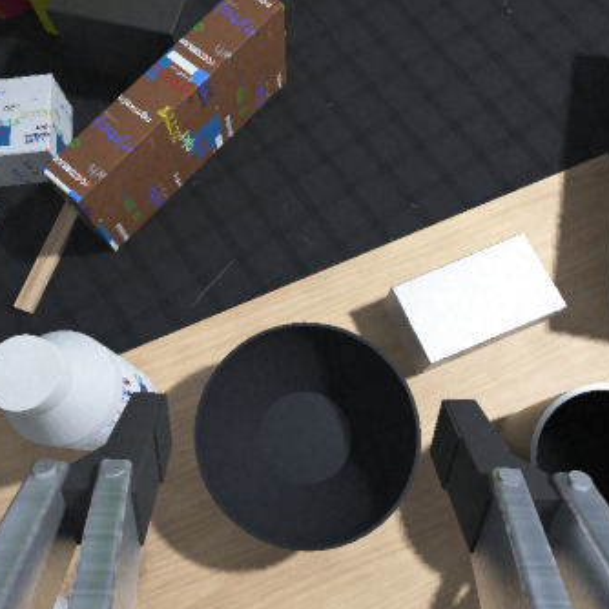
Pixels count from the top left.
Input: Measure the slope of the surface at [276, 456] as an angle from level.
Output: 1°
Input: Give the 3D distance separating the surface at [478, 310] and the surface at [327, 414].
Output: 9.8 cm
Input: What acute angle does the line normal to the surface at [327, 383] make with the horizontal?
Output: 46°
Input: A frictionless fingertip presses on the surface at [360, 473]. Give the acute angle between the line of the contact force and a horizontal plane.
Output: 44°
